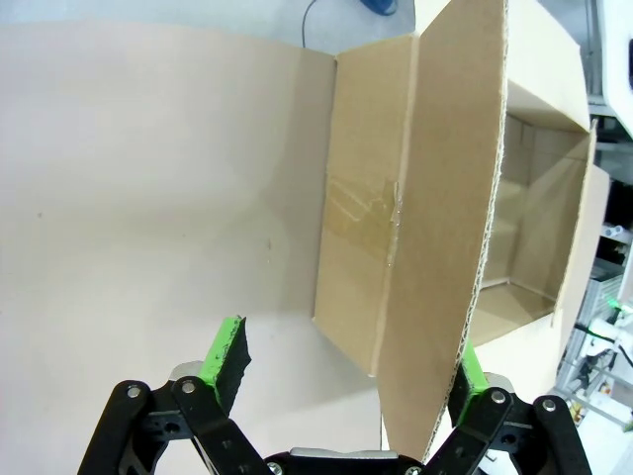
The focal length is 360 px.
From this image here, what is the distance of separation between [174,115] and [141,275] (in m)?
0.126

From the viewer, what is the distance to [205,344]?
0.989 feet

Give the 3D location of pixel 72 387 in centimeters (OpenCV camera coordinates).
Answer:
(-21.7, 12.8, 24.8)

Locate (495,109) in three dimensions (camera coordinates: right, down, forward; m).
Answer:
(0.060, -0.045, 0.105)

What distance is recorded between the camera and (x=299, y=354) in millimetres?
353

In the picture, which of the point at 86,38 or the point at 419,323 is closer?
the point at 419,323

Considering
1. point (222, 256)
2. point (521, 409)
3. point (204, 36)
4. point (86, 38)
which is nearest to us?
point (521, 409)

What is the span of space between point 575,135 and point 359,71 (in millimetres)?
340

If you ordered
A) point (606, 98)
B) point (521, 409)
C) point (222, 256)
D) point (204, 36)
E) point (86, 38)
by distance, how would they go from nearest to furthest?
point (521, 409), point (86, 38), point (204, 36), point (222, 256), point (606, 98)

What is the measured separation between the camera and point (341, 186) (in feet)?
0.952

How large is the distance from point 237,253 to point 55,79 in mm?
204

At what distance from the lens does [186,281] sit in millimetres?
279

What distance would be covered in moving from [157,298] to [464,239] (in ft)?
0.787

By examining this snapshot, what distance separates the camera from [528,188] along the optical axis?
0.462 metres

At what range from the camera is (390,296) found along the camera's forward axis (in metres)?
0.226

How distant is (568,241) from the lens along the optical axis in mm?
400

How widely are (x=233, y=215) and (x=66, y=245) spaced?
0.138 metres

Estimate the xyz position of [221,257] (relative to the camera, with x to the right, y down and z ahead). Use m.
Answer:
(-0.079, 0.012, 0.289)

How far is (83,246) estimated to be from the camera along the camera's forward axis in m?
0.232

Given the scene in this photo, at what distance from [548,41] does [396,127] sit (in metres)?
0.233

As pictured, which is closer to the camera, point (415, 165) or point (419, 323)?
point (419, 323)

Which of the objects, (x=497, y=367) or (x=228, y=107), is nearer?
(x=228, y=107)

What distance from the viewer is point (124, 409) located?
0.081 metres
